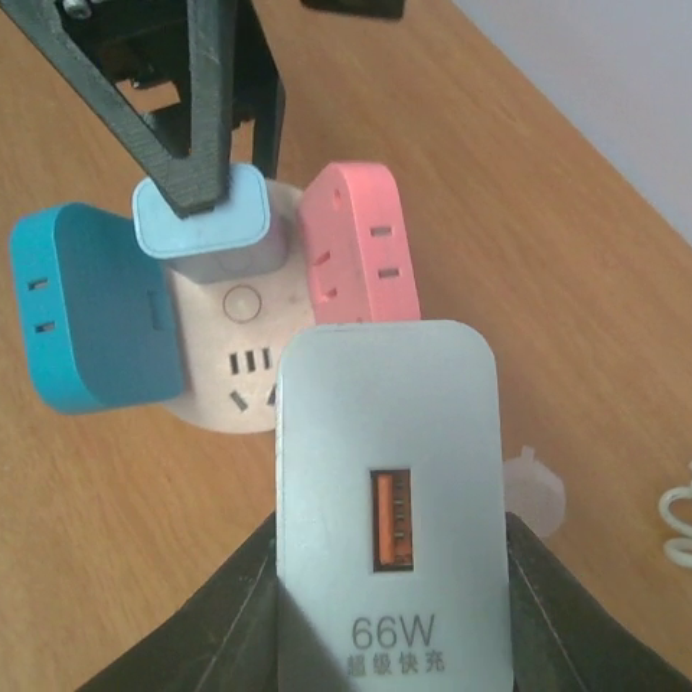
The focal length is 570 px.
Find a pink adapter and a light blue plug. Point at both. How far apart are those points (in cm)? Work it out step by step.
Pink adapter: pixel (349, 212), depth ≈ 16.8 cm
Light blue plug: pixel (100, 332), depth ≈ 17.0 cm
Gap across the image ≈ 8.3 cm
Depth gap = 17.0 − 16.8 = 0.2 cm
Straight-line distance = √(gap across the image² + depth gap²) = √(8.3² + 0.2²) = 8.3 cm
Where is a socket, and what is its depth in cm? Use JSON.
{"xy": [238, 323], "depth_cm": 21.5}
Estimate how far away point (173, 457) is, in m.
0.304
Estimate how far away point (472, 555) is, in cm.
8.0
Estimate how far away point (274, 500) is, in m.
0.305
